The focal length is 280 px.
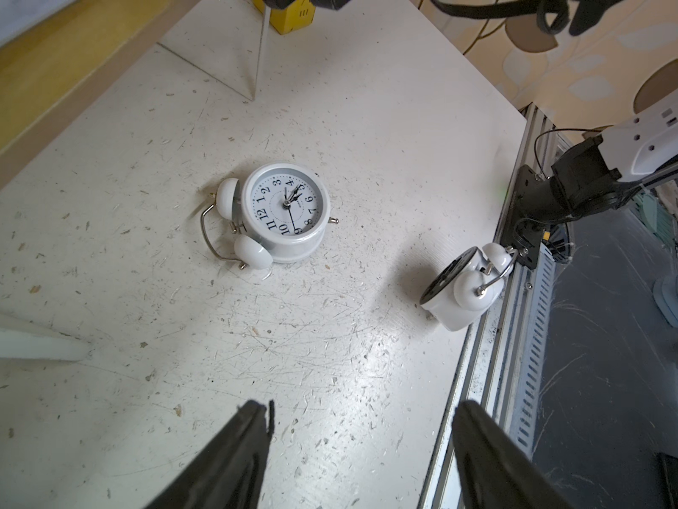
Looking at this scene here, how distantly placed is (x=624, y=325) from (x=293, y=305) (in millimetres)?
598

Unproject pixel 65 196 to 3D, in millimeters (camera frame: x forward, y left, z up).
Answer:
(246, 217, 44)

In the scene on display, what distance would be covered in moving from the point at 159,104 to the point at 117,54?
197mm

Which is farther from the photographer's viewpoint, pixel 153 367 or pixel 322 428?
pixel 322 428

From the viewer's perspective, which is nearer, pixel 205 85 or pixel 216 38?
pixel 205 85

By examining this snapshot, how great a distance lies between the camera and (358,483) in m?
0.25

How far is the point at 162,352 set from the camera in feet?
0.77

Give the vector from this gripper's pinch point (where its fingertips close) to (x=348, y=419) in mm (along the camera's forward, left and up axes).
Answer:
(172, -3, -95)

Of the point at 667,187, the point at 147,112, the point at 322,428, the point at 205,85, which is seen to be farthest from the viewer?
the point at 667,187

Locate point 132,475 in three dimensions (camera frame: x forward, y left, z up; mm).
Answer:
(208, 141, -142)

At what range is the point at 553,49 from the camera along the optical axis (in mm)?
534

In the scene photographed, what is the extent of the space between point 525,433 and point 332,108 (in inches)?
17.90

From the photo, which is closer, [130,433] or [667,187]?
[130,433]

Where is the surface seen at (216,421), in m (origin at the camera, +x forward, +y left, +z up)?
(0.233, 0.095, -0.124)

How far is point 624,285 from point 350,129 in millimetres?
604

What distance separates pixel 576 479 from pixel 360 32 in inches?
26.09

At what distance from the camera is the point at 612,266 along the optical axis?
1.693 feet

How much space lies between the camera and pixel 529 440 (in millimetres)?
325

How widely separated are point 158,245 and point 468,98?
54.2 cm

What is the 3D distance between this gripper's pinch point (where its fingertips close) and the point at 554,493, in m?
0.05

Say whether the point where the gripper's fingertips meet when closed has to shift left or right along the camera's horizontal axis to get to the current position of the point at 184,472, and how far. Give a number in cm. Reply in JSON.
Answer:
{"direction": "left", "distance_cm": 4.3}

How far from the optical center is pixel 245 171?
1.011 ft

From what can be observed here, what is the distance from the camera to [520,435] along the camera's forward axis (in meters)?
0.32

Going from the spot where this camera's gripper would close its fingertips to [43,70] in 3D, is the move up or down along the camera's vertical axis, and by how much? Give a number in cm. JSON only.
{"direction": "up", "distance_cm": 11.5}

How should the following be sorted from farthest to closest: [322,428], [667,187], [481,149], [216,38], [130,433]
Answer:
[667,187] → [481,149] → [216,38] → [322,428] → [130,433]

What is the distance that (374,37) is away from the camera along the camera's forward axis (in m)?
0.46

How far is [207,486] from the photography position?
6.3 cm
